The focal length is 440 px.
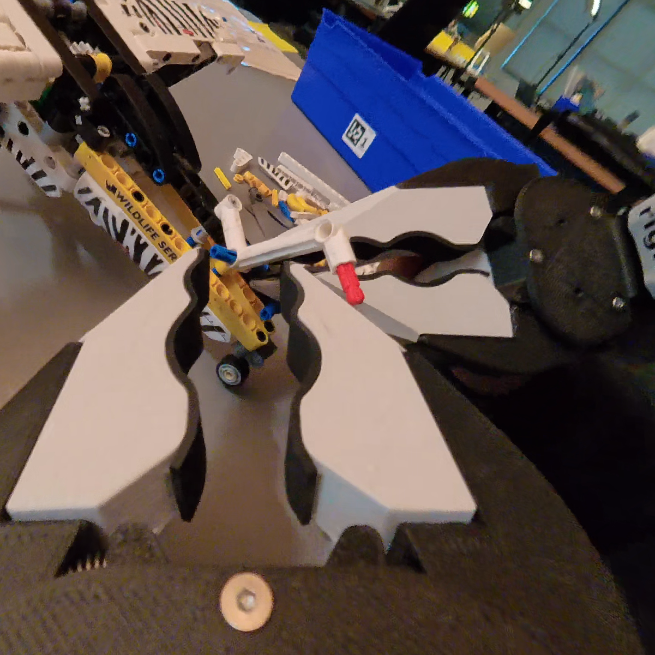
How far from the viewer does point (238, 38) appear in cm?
60.9

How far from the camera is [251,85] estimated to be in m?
0.507

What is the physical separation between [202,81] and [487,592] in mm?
494

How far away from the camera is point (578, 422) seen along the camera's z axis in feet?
1.012

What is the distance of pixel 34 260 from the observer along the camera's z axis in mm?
180

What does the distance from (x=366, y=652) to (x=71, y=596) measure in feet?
0.109

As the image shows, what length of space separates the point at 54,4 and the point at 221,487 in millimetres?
188

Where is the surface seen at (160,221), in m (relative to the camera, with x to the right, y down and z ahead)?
(-0.063, -0.039, 0.151)

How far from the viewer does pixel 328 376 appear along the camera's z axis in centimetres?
8.9

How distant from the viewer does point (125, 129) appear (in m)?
0.143

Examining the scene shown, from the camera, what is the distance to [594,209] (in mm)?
209

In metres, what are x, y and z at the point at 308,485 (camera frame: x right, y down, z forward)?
(-0.004, 0.026, 0.075)

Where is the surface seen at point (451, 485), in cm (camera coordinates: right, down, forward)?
(1.8, 2.4, 7.3)

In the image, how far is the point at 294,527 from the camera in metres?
0.182

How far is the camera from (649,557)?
0.290 m
